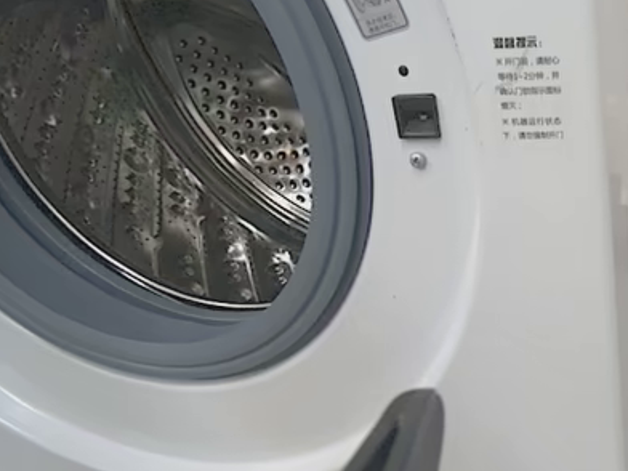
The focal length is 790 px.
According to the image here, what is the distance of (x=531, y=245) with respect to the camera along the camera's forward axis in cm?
36.5

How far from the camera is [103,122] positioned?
76.9 cm

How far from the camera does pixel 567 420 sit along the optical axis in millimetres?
398

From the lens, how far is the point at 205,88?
30.88 inches

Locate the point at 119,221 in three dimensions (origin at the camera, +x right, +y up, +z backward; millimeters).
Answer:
(-142, 9, -674)

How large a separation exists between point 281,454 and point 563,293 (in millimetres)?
240

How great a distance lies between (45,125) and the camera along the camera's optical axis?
2.235 feet

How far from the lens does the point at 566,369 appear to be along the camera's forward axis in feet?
1.263

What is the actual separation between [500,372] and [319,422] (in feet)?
0.469

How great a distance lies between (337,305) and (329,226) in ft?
0.181

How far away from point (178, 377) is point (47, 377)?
10.1 centimetres

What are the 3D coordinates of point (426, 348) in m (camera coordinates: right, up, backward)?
(0.059, -0.062, -0.439)

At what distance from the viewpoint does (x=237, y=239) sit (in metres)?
0.684

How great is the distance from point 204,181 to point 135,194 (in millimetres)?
56

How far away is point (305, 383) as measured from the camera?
49.7 centimetres

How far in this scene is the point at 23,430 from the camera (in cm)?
60.5

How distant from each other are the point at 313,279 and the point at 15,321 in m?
0.228

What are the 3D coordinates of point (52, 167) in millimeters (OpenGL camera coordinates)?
(-183, 48, -661)
